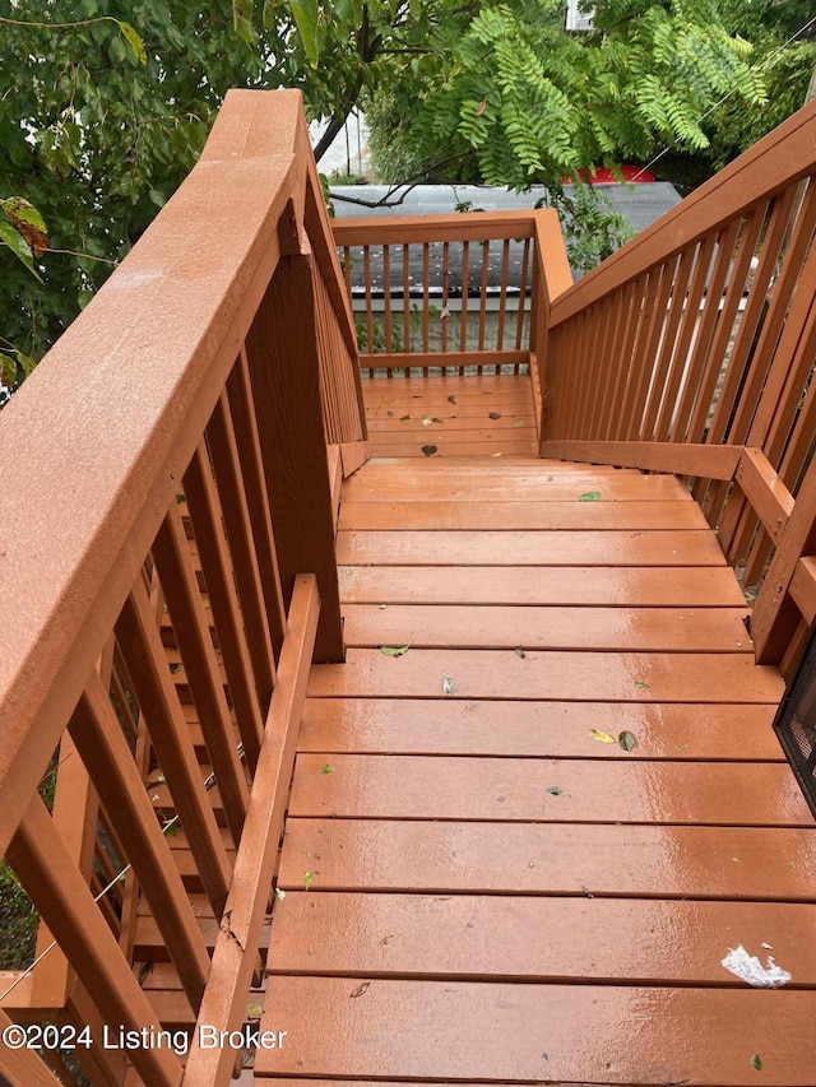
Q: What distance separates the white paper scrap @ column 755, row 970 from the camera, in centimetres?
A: 142.8 centimetres
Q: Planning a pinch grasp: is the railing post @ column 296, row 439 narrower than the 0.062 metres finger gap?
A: Nope
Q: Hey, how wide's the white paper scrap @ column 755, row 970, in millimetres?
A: 54 millimetres
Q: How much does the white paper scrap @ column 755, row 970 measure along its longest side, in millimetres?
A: 101 millimetres
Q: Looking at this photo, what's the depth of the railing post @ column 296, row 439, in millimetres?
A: 1547 millimetres
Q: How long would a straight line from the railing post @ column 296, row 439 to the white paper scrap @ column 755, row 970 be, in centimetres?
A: 109.0 centimetres
